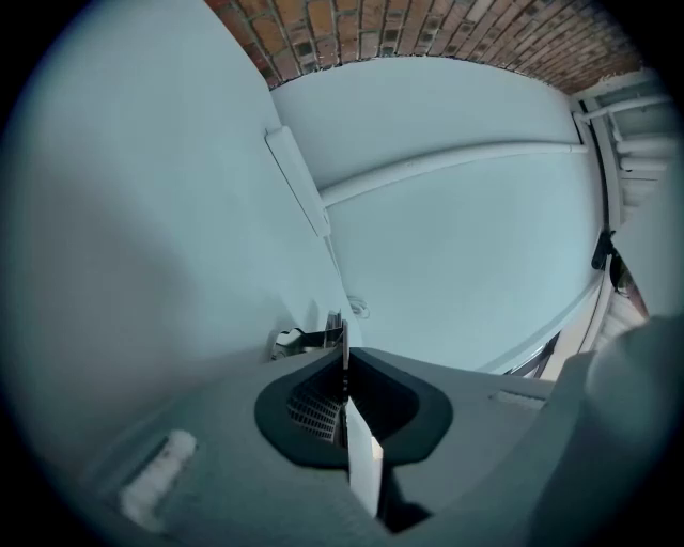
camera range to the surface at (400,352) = 0.511 meters.
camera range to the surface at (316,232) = 0.317 meters.
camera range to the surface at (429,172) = 0.358 meters.
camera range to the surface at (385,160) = 0.351 meters.
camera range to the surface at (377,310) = 0.467 meters.
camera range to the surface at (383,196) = 0.381 meters.
